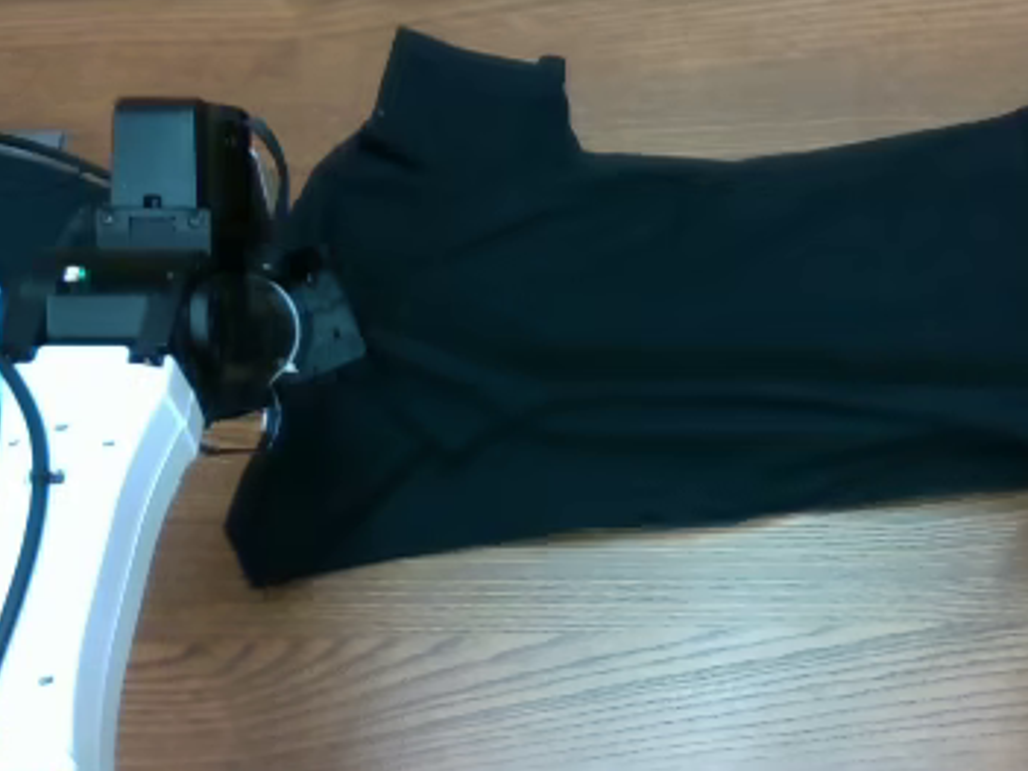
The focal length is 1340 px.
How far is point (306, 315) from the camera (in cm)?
69.9
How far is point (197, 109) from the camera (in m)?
0.582
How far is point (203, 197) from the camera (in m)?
0.590
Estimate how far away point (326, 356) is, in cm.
69.9
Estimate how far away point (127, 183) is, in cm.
57.6
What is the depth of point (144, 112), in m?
0.575
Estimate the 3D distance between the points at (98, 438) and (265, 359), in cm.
17.4
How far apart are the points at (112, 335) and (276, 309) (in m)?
0.159
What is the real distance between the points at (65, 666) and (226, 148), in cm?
26.5
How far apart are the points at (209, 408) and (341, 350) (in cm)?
15.5
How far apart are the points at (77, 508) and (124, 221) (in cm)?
16.4
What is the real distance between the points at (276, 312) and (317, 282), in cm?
4.3
